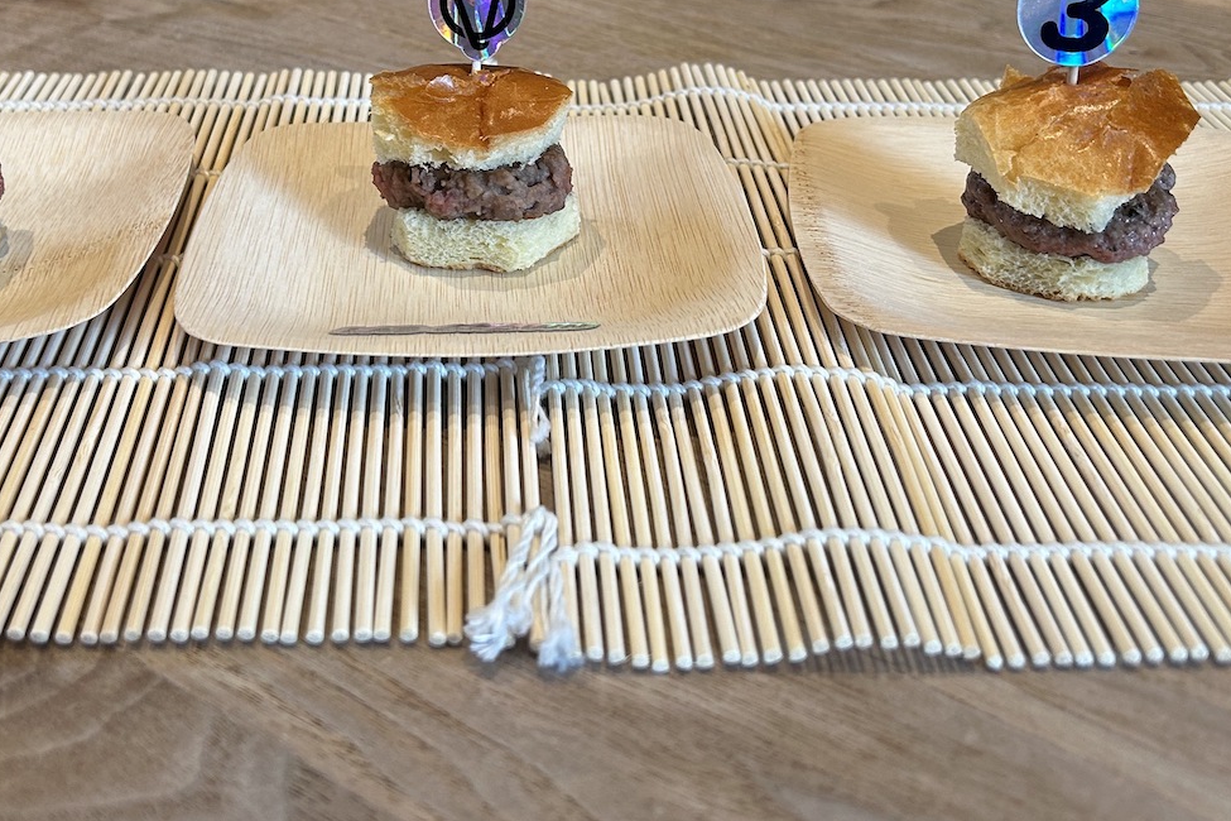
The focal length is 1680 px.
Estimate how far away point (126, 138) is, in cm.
50.7
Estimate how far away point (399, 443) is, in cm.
39.3
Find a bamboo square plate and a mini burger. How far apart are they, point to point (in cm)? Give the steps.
Bamboo square plate: pixel (352, 274), depth ≈ 44.8 cm
Mini burger: pixel (1072, 179), depth ≈ 42.4 cm
Difference across the image ≈ 18.5 cm
Depth difference = 44.8 - 42.4 = 2.4 cm
Distance = sqrt(difference across the image^2 + depth difference^2) = sqrt(18.5^2 + 2.4^2) = 18.7 cm
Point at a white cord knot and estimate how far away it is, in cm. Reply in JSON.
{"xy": [527, 596], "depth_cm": 34.6}
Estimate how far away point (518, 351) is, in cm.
40.4
